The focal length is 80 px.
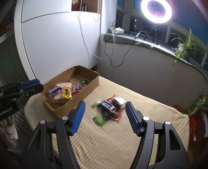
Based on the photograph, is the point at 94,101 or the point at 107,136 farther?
the point at 94,101

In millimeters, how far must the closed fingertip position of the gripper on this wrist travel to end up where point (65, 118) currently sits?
72

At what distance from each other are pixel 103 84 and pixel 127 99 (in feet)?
0.471

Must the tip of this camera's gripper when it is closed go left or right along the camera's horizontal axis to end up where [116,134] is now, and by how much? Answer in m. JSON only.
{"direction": "right", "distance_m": 0.039}

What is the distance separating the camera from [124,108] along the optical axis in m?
0.297

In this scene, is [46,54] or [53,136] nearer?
[53,136]

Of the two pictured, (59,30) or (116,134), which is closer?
(116,134)

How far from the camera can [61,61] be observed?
1.484 feet

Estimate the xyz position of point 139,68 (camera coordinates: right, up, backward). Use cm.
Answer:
(29.5, 11.7, -63.4)

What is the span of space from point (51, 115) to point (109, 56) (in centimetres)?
65.9

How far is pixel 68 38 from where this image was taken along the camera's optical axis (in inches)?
16.34

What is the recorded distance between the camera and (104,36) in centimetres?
63.1

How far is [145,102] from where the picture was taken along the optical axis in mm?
328

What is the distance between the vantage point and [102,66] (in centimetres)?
83.9

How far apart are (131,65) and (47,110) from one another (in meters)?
0.676

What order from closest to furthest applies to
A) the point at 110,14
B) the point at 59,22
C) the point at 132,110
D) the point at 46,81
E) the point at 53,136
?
1. the point at 132,110
2. the point at 53,136
3. the point at 59,22
4. the point at 46,81
5. the point at 110,14

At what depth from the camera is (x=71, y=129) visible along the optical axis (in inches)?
2.47

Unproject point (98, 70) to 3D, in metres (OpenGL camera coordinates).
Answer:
(-0.072, 0.137, -0.904)

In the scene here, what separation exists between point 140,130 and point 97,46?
0.757 metres

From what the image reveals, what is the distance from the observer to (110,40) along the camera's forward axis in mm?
619

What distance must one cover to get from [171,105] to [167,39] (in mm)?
965

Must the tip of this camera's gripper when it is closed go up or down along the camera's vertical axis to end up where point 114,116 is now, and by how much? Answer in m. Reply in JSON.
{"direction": "down", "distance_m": 0.086}

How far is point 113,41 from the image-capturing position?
2.013 ft

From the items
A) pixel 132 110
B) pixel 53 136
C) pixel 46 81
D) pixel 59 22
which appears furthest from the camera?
pixel 46 81

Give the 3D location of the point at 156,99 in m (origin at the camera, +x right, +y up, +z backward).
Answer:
(0.521, -0.174, -0.679)

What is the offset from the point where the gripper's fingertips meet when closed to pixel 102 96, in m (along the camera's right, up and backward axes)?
(-0.013, -0.026, -0.224)

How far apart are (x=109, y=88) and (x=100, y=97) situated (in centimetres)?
7.2
